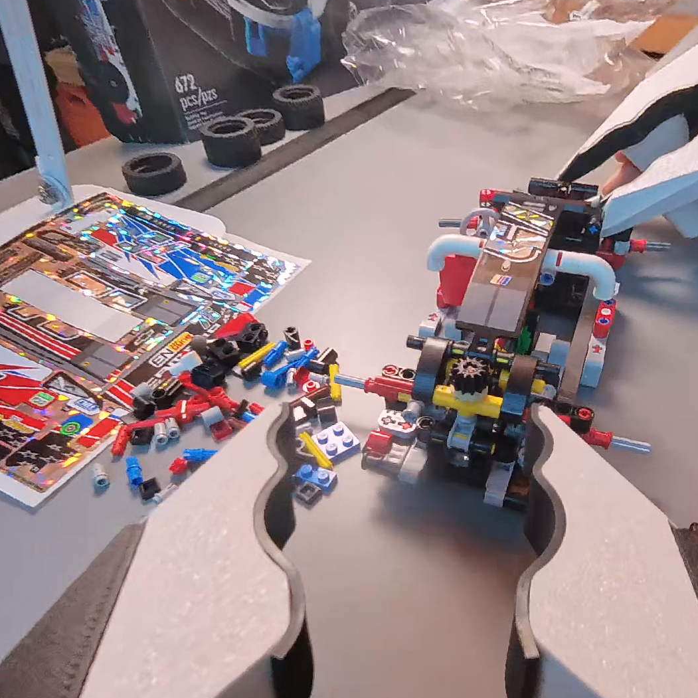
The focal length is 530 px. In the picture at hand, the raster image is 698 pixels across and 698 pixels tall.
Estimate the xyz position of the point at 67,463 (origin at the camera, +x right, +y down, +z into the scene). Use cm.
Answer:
(-11.9, 5.4, 24.2)

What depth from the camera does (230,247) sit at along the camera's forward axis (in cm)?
37.1

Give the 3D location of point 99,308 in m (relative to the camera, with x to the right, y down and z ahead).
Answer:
(-0.134, -0.015, 0.326)

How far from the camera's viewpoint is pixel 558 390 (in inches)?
9.04

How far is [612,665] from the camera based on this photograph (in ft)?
0.189

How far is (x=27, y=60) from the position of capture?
349mm

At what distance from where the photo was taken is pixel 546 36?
1.482ft

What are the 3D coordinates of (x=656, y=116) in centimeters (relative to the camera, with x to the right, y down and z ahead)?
(17.0, -12.1, 30.5)

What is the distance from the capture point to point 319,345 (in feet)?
0.953

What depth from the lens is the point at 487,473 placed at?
0.196m

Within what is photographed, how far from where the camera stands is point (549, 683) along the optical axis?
0.059m

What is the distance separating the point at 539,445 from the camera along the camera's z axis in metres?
0.113
